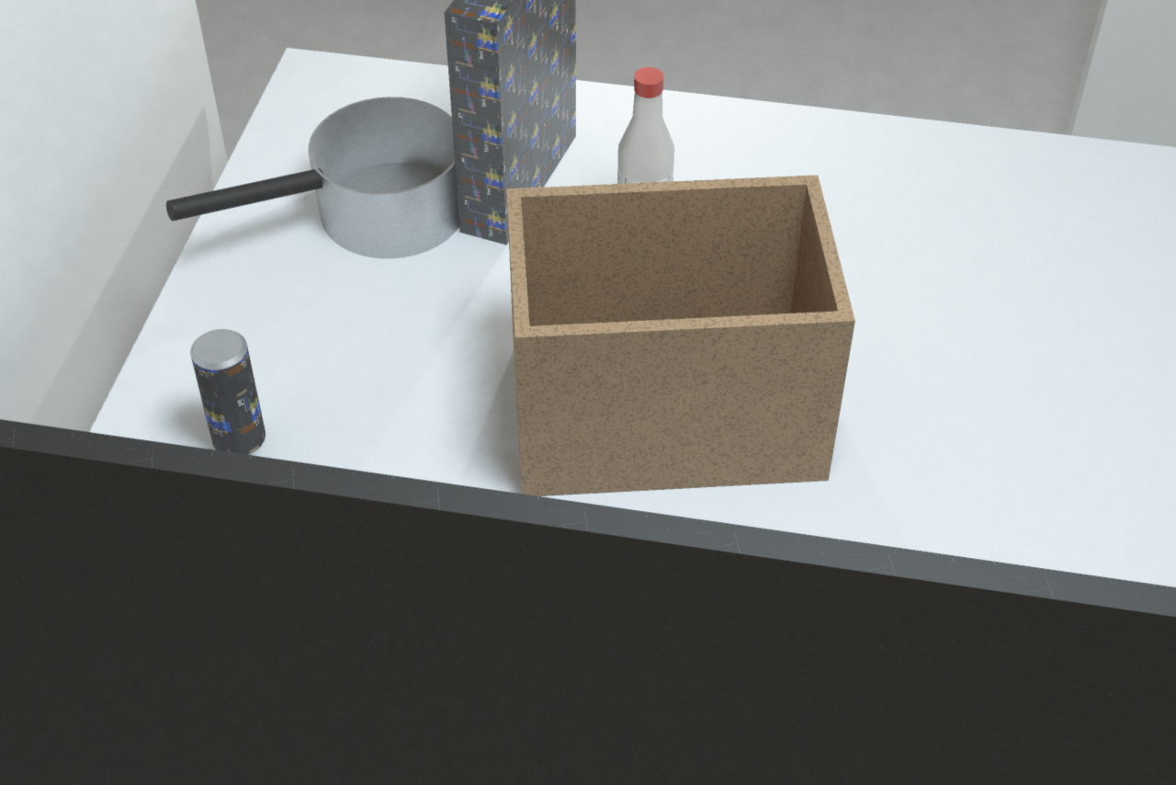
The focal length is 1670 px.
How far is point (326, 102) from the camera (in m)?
2.039
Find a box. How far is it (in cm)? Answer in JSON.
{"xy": [508, 101], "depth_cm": 173.9}
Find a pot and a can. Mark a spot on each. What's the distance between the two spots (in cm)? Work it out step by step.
Pot: at (367, 163), depth ≈ 194.5 cm
Can: at (228, 391), depth ≈ 157.7 cm
Offset across the image ≈ 27.8 cm
Depth offset = 194.5 - 157.7 = 36.8 cm
Distance = √(offset across the image² + depth offset²) = √(27.8² + 36.8²) = 46.1 cm
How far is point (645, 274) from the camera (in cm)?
166.8
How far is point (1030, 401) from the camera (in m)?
1.704
